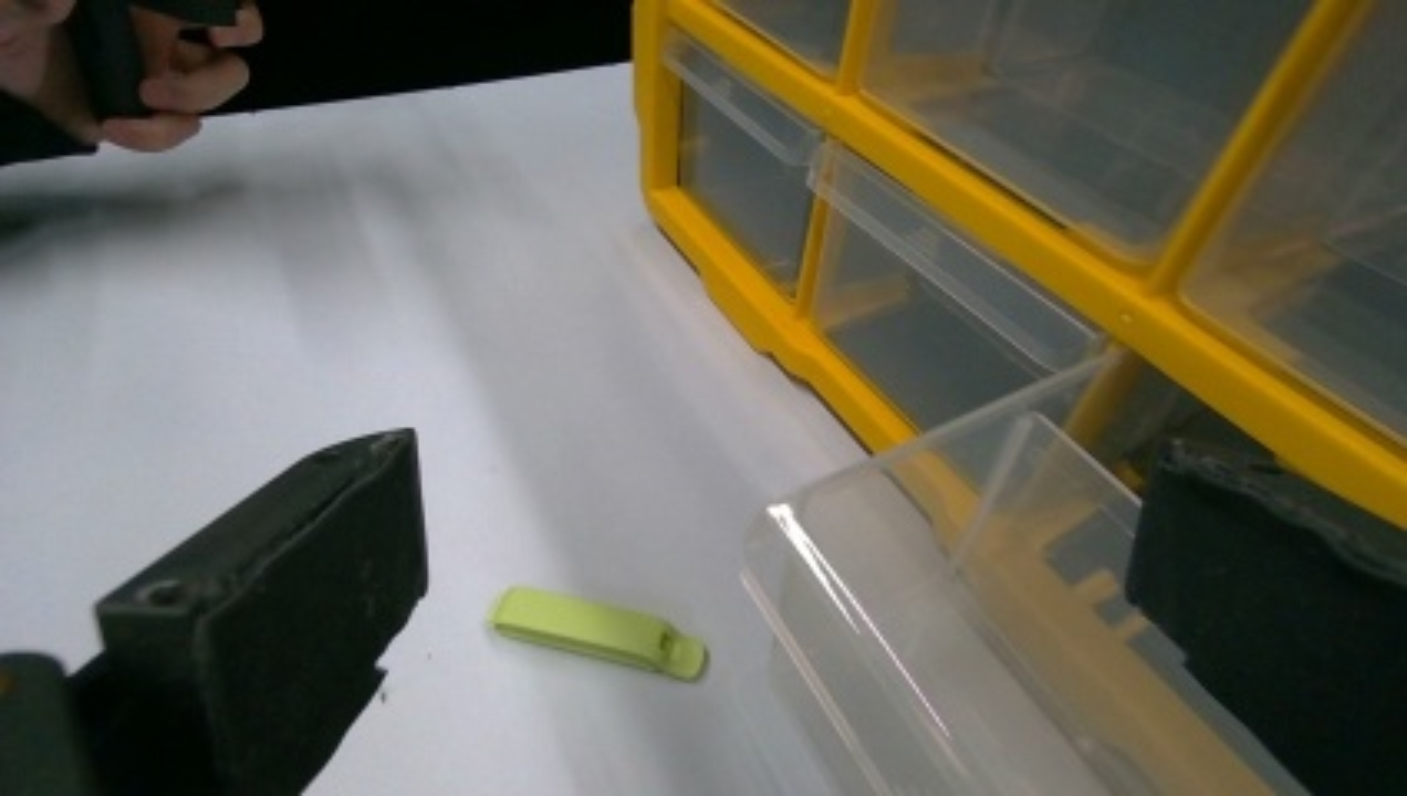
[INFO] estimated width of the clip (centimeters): 1.5
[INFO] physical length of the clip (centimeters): 6.8
